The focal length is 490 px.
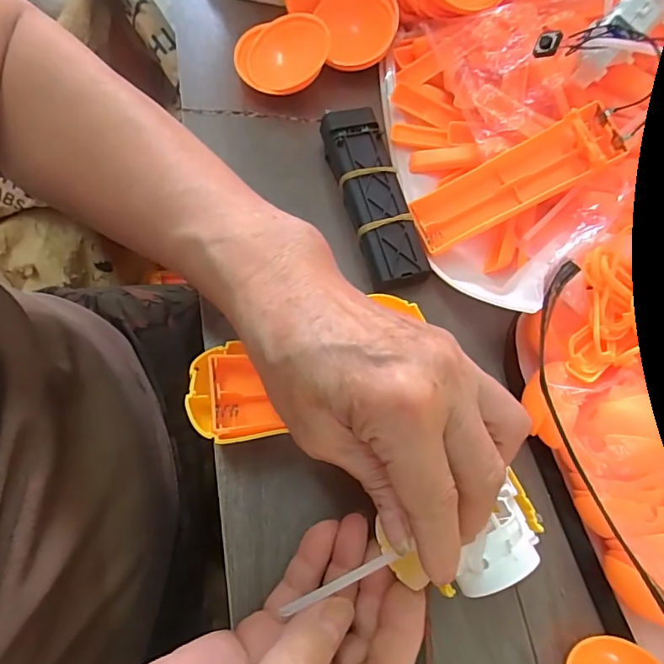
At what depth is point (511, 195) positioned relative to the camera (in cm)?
27.8

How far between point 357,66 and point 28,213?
0.465m

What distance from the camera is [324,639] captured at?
0.177 meters

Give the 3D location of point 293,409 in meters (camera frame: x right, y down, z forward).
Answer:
(-0.013, 0.027, 0.171)

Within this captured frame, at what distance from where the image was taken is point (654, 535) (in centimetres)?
21.2

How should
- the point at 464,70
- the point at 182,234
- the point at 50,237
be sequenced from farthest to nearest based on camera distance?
1. the point at 50,237
2. the point at 464,70
3. the point at 182,234

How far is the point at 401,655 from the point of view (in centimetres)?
18.5

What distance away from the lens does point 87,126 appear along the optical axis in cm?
21.0

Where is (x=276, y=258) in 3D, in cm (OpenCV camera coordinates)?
(-2.1, -2.8, 18.8)

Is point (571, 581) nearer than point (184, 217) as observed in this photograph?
No

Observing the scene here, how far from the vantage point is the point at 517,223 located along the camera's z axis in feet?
0.940

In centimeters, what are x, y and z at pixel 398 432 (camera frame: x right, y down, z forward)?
(2.1, 3.2, 15.3)

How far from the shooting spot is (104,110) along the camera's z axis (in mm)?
212

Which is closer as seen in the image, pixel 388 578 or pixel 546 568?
pixel 388 578

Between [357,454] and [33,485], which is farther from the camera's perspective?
[33,485]

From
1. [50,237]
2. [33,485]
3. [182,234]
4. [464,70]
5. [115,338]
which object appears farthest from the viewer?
[50,237]

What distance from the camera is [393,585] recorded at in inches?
8.03

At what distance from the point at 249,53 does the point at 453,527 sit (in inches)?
11.84

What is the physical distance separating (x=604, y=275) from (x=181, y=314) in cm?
30.0

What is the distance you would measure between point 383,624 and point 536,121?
26.9 cm

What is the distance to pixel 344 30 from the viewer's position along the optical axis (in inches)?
12.55

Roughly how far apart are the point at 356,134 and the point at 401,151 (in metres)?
0.040

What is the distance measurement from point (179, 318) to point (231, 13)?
0.742 ft
